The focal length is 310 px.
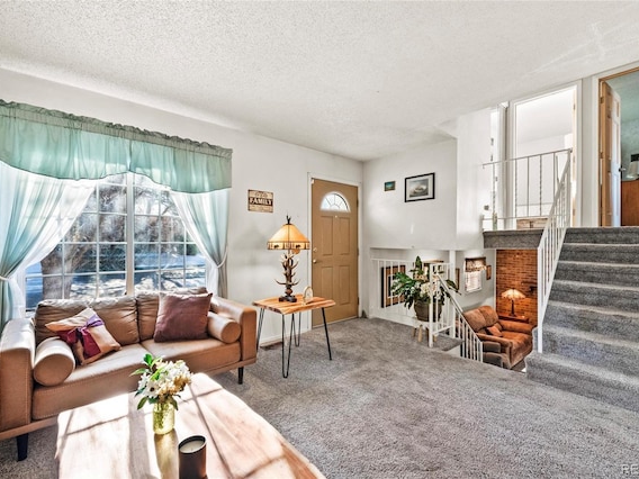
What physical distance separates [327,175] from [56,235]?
3.13 meters

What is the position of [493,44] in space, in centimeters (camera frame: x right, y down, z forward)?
(119, -133, 207)

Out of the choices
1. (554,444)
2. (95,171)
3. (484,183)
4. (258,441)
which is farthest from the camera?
(484,183)

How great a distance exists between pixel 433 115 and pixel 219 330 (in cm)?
297

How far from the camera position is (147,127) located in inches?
123

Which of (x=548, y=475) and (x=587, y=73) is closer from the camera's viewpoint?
(x=548, y=475)

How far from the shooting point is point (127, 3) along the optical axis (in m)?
1.79

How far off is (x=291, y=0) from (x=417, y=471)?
2644 mm

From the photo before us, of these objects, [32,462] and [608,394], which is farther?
[608,394]

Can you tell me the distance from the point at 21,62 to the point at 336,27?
234 cm

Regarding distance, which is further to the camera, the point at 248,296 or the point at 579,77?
the point at 248,296

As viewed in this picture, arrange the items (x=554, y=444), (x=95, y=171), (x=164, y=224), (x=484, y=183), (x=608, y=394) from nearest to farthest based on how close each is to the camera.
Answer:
1. (x=554, y=444)
2. (x=608, y=394)
3. (x=95, y=171)
4. (x=164, y=224)
5. (x=484, y=183)

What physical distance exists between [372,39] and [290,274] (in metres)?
2.30

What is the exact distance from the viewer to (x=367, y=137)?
396 centimetres

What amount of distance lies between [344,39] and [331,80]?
0.52 metres

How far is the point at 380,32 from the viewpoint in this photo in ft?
6.43

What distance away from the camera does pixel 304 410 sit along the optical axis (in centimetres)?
229

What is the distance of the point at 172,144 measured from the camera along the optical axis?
10.5 feet

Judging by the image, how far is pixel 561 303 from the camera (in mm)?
2969

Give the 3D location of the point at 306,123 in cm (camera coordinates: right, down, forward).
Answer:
(-13, -129, 349)

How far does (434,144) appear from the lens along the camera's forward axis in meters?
4.20

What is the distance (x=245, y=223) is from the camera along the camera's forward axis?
3758 mm

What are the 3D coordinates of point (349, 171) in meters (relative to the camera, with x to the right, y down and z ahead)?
(0.48, -1.08, 4.93)
